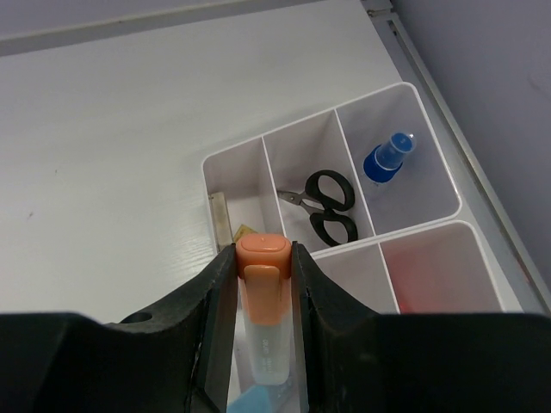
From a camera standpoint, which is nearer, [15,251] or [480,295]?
[480,295]

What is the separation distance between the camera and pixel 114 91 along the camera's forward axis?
34.6 cm

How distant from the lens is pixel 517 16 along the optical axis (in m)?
0.318

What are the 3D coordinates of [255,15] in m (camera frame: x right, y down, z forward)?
(-0.026, -0.231, 0.401)

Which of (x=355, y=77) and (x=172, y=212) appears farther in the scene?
(x=355, y=77)

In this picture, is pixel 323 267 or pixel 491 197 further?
pixel 491 197

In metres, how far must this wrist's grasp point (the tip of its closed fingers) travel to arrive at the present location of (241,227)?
0.161

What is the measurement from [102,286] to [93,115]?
6.65 inches

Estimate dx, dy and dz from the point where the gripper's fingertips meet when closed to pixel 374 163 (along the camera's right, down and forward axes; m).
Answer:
(0.071, -0.050, 0.081)

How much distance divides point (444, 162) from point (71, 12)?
1.344 feet

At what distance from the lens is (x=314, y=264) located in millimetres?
120

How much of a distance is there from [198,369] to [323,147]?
213 millimetres

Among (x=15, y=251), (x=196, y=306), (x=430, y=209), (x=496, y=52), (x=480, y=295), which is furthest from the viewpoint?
(x=496, y=52)

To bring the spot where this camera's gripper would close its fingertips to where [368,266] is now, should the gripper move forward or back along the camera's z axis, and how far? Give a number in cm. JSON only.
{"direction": "forward", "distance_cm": 6.6}

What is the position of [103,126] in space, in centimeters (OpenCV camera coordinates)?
(-17.1, -8.1, 33.2)

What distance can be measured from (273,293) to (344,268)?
95mm

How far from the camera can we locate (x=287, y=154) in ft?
0.896

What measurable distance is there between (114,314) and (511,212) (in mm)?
412

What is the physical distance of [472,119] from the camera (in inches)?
15.62

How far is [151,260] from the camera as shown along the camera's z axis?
0.977 feet

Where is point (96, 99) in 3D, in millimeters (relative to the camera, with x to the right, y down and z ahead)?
(-182, -111, 341)

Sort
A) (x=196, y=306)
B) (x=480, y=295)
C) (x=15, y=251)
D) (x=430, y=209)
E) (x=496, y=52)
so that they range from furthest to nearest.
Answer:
(x=496, y=52) > (x=15, y=251) > (x=430, y=209) > (x=480, y=295) > (x=196, y=306)

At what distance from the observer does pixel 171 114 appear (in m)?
0.346

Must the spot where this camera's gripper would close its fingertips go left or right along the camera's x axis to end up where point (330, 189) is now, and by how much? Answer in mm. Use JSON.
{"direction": "right", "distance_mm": 43}

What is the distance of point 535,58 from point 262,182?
0.282 m

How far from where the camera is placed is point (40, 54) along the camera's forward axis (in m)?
0.350

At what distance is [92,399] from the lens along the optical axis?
0.125ft
